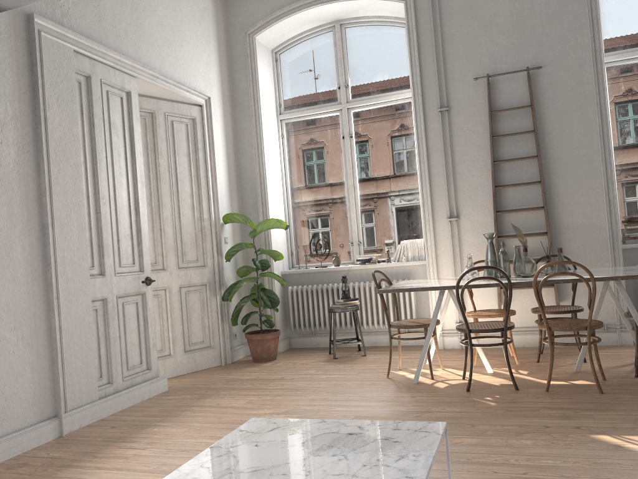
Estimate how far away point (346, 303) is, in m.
5.979
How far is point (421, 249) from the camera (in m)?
6.286
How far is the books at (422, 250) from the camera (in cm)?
627.1
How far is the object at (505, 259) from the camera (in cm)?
461.9
